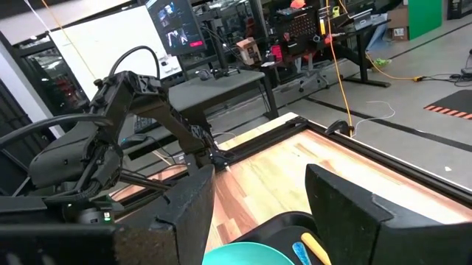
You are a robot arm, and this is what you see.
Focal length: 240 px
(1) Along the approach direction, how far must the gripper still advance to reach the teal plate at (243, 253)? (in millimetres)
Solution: approximately 233 millimetres
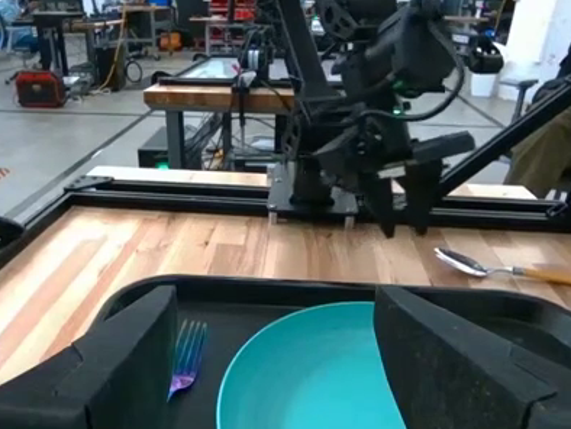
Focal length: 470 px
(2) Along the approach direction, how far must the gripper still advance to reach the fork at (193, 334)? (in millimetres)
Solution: approximately 279 millimetres
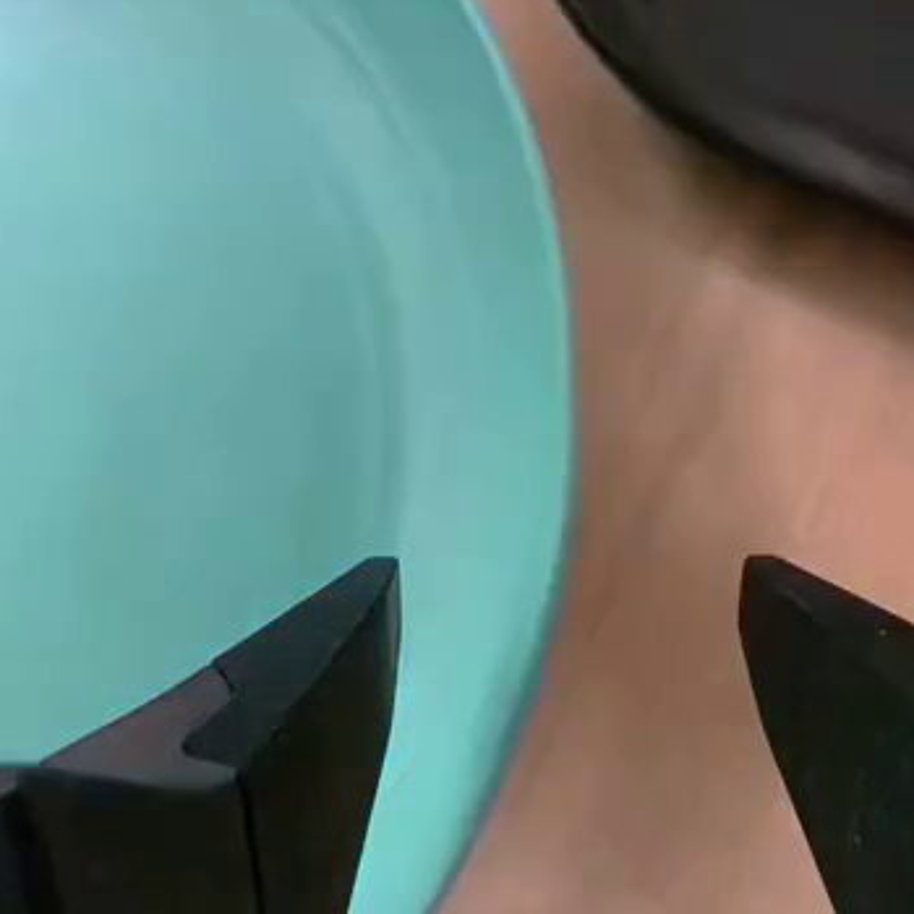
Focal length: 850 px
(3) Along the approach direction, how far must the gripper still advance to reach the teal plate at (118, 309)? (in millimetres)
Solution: approximately 55 millimetres
